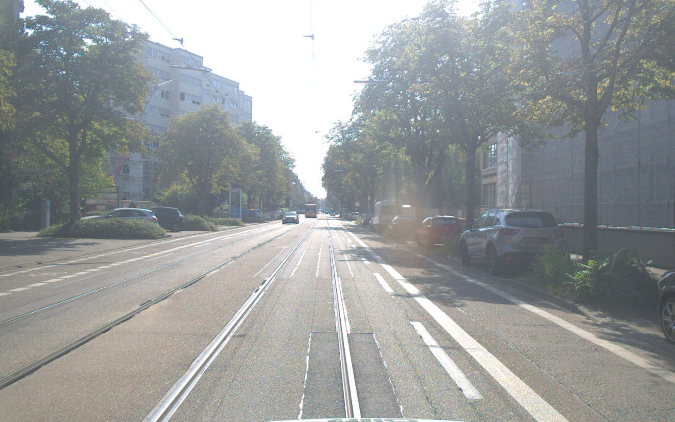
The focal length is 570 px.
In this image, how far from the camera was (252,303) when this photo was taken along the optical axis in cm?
912

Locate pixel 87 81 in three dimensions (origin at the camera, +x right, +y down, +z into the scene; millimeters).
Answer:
(-11067, -5208, 24579)

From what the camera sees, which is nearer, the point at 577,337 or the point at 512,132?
the point at 577,337

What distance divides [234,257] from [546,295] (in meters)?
10.2

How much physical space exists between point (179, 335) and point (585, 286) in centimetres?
703

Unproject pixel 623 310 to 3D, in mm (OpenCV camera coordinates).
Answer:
(4547, 1588, 9209)

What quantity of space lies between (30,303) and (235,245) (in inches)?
575

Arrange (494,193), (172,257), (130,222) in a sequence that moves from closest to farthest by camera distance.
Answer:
(172,257)
(130,222)
(494,193)

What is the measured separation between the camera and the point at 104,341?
21.2ft

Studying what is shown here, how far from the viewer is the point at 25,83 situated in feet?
82.8

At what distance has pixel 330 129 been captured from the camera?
2464 inches

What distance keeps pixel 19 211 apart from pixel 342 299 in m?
28.5

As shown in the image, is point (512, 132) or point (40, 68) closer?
point (512, 132)

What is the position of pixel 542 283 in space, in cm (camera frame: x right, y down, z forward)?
(405, 148, 1150)

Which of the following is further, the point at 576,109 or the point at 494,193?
the point at 494,193

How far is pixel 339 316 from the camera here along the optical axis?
27.3 ft

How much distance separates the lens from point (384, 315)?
27.0 feet

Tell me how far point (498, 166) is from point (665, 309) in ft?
161

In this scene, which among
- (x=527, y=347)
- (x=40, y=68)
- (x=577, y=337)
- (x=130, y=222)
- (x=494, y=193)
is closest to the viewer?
(x=527, y=347)

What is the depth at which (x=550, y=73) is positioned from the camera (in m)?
12.9

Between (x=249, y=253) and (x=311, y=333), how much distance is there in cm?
1277

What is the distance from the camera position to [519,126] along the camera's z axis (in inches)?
769

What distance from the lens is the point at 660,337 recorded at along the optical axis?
7409mm
